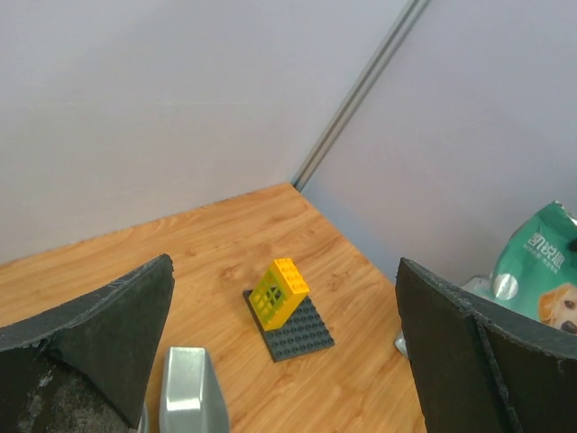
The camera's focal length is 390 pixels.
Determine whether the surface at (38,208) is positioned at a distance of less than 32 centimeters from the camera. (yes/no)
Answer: no
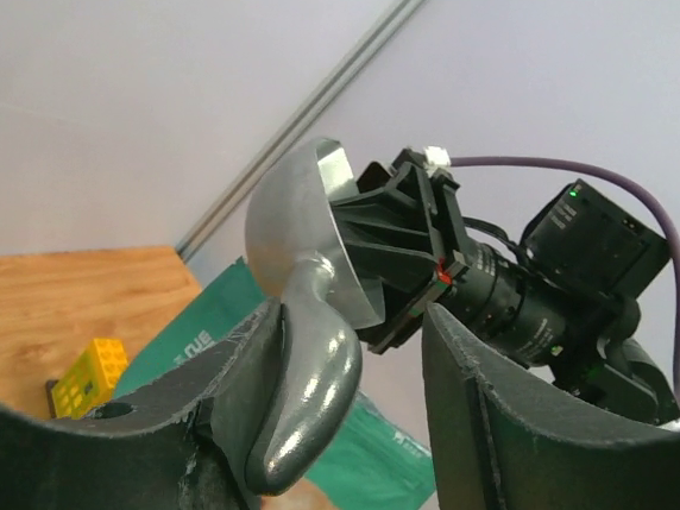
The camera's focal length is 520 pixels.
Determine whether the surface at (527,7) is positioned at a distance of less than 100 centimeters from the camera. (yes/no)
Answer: yes
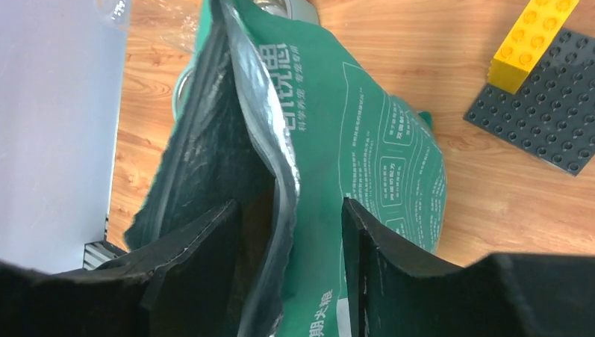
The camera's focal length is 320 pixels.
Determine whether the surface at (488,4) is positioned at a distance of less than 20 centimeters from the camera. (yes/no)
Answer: no
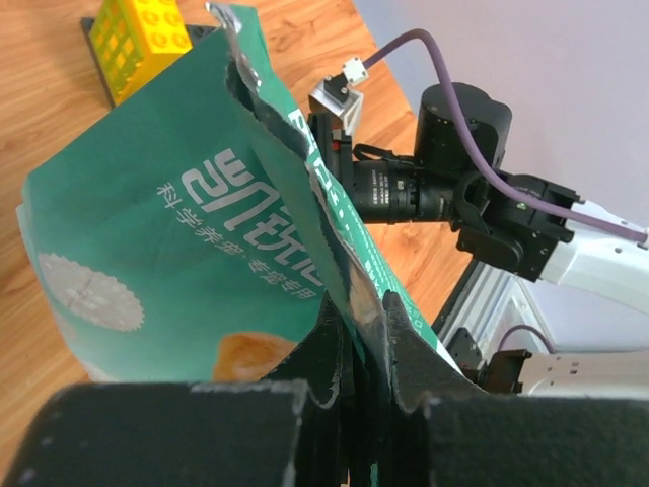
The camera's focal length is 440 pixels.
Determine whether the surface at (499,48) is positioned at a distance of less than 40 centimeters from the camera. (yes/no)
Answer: no
